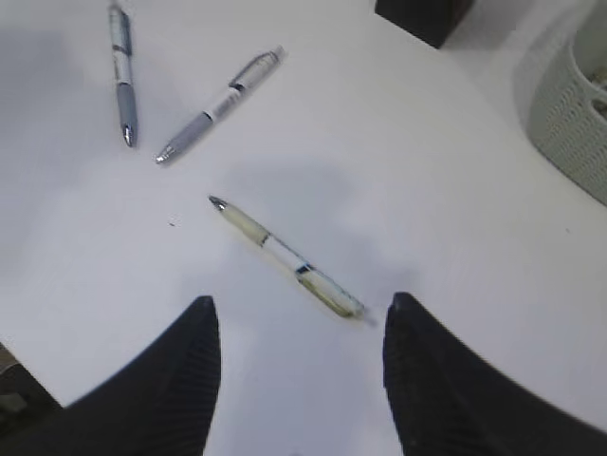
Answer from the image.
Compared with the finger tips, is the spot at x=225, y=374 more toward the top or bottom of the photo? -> Bottom
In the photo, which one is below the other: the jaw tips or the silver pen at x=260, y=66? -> The jaw tips
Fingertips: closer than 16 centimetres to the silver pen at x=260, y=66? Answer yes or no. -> No
